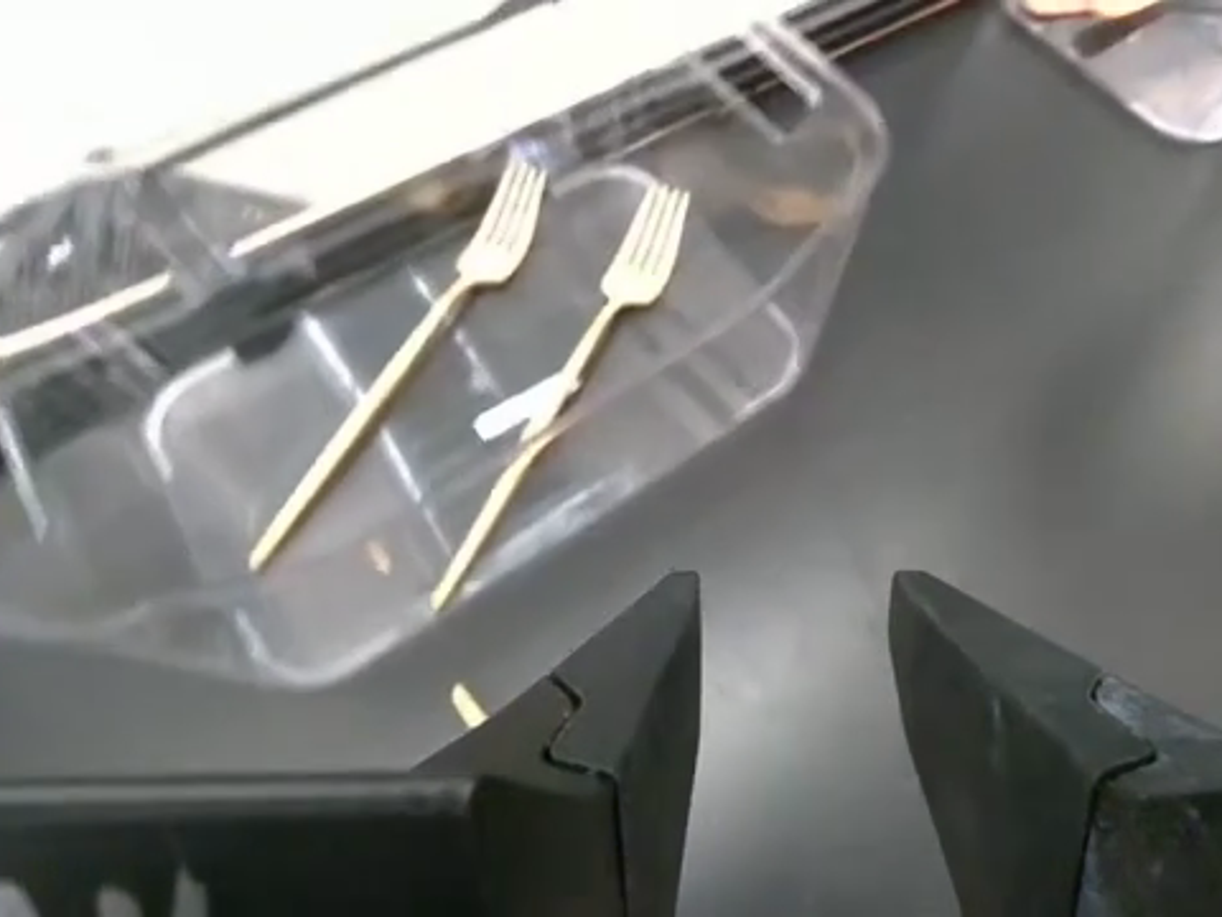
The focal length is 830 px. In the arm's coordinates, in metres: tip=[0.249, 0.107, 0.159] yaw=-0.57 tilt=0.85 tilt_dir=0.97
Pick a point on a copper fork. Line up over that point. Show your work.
Copper fork: pixel (645, 263)
Spot straight below the gripper: (743, 787)
Error right in the image ≈ -0.038 m
Error up in the image ≈ 0.205 m
Image right, in the arm's axes = (cos(yaw), sin(yaw)) = (cos(-0.57), sin(-0.57)) = (0.842, -0.540)
Image up, in the arm's axes = (-sin(yaw), cos(yaw)) = (0.540, 0.842)
Move = error right · image right + error up · image up = -0.038 · (0.842, -0.540) + 0.205 · (0.540, 0.842) = (0.079, 0.193) m
Goal = tip + move = (0.249, 0.107) + (0.079, 0.193) = (0.328, 0.300) m
Length of the move = √(0.079² + 0.193²) = 0.209 m
Lined up before the move (within 0.02 m)? 0.209 ≥ 0.02, so no
